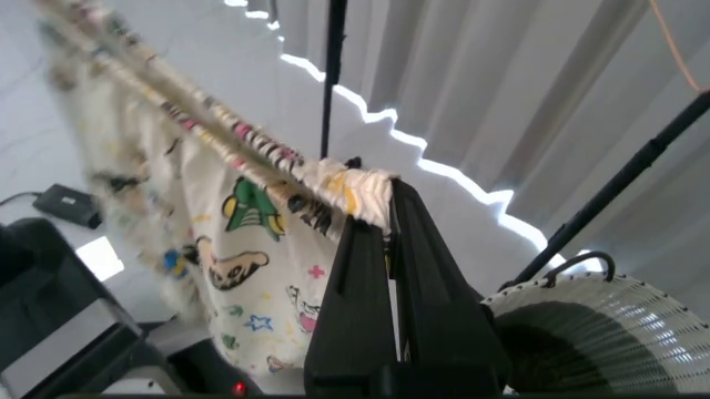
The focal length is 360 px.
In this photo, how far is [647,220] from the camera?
100.0 centimetres

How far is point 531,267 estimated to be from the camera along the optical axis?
0.80 metres

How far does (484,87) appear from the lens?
1.18 metres

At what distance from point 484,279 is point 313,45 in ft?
4.17

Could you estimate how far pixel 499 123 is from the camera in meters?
1.20

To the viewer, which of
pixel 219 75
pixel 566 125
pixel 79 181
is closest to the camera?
pixel 566 125

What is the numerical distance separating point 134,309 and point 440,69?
1248mm

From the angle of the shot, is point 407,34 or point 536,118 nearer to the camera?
point 536,118

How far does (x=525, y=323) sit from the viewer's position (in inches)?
34.99

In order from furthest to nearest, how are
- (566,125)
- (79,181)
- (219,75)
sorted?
1. (219,75)
2. (79,181)
3. (566,125)

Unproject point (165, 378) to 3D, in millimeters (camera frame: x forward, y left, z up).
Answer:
(483, 251, -244)

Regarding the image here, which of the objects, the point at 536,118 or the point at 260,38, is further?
the point at 260,38

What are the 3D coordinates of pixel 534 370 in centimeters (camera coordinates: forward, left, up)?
(95.9, -50.1, -46.6)

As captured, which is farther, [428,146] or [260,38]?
[260,38]

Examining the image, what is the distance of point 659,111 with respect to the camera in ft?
2.83

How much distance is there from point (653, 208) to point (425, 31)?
0.89 meters

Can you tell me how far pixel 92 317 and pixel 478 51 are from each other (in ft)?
3.89

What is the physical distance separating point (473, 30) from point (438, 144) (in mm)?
436

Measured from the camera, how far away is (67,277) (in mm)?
536

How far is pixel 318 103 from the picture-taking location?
5.361 ft

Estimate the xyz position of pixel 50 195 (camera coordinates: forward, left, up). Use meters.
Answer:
(1.147, 0.971, 0.013)

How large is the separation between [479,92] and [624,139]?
17.37 inches

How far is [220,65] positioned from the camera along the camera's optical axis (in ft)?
5.71
